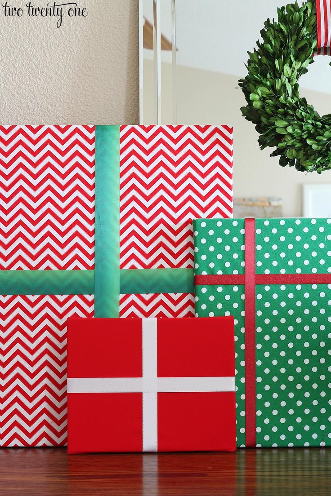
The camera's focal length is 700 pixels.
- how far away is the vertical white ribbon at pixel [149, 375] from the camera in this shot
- 1054 millimeters from the camera.
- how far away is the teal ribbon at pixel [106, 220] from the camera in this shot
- 1148 millimeters from the camera.
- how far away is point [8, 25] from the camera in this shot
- 1280 millimeters from the camera.
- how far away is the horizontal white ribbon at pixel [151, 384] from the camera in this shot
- 1053 millimeters from the camera.
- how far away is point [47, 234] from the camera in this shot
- 1145 millimeters from the camera.
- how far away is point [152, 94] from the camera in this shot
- 1261 millimeters from the camera.
